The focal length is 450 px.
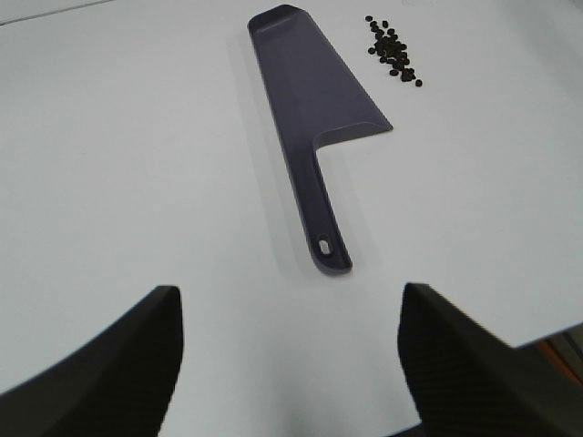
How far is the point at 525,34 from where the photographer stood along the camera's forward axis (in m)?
0.53

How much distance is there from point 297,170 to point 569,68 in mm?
329

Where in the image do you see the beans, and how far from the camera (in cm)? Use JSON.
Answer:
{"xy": [392, 50], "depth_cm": 52.9}

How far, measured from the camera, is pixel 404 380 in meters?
0.34

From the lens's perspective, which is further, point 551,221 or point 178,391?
point 551,221

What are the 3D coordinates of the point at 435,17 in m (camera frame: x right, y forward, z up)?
(0.180, 0.559, 0.223)

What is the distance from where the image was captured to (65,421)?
6.2 cm

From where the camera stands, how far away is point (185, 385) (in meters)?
0.34

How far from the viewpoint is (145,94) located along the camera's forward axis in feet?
1.68

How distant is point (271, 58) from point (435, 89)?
0.19m

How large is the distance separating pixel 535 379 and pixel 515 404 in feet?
0.04

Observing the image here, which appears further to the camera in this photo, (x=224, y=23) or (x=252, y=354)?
(x=224, y=23)

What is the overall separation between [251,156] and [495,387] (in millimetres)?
398

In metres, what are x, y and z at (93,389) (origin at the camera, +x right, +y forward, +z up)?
(-0.031, 0.072, -0.030)

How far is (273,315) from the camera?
0.37 metres

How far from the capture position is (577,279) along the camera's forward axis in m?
0.37

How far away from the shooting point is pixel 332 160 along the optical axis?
44.9 cm

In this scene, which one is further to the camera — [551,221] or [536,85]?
[536,85]
